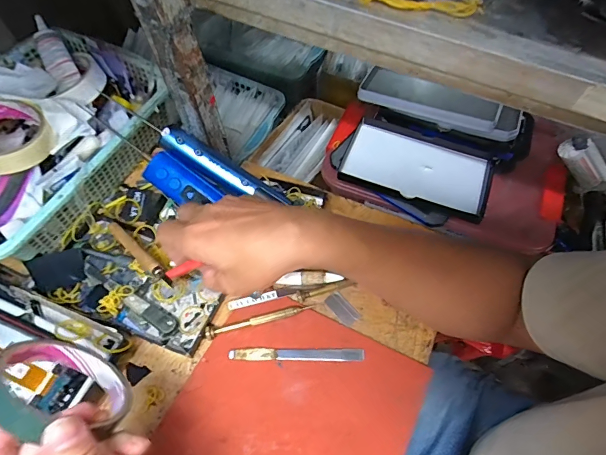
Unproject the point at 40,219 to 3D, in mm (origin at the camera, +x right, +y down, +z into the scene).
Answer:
(-239, -7, 385)

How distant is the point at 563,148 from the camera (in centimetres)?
46.3

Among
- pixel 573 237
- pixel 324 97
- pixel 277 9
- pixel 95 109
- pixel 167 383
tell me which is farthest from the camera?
pixel 324 97

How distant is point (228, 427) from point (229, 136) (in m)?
0.438

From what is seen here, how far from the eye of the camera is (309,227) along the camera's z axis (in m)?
0.305

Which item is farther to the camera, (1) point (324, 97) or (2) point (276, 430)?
(1) point (324, 97)

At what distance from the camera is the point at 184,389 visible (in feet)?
1.214

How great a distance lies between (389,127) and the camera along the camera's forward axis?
1.678 ft

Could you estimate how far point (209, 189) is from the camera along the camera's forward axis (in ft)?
1.347

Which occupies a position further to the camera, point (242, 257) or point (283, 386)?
point (283, 386)

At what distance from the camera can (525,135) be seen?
462mm

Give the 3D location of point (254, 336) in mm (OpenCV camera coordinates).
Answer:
(-46, 106, 384)

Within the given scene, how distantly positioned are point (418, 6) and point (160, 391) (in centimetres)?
38.6

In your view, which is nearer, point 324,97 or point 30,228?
point 30,228

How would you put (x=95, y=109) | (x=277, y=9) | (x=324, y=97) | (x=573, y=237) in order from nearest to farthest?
1. (x=277, y=9)
2. (x=95, y=109)
3. (x=573, y=237)
4. (x=324, y=97)

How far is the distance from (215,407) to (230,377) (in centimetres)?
2.7

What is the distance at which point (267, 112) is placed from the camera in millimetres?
661

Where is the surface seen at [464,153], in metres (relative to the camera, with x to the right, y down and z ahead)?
(0.210, -0.096, 0.485)

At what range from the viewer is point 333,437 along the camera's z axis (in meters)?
0.339

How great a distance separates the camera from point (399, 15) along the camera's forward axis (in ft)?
0.866

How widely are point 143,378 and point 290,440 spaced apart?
14.9 cm

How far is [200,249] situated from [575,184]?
0.520 metres

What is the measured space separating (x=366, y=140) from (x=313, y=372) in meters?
0.292
